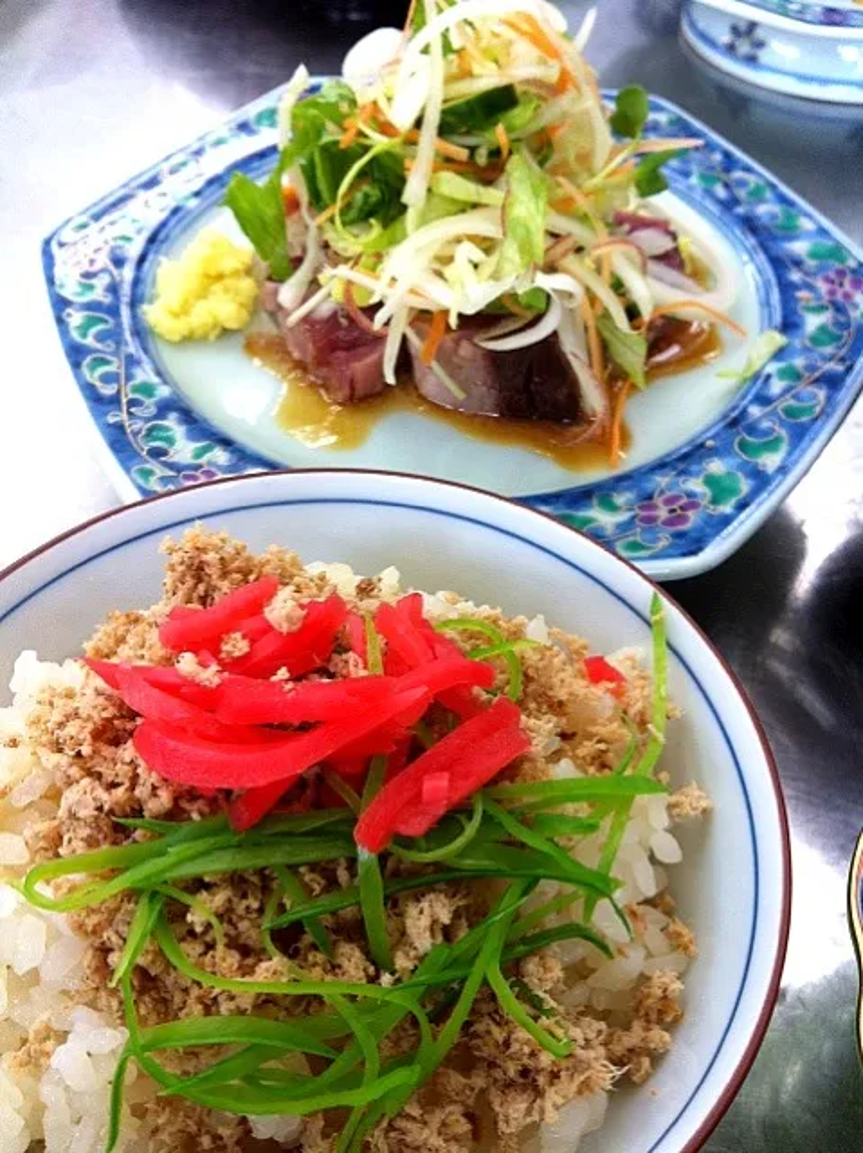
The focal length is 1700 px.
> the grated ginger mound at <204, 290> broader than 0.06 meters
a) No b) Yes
a)
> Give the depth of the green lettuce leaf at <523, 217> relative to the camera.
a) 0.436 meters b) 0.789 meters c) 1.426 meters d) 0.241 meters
a)
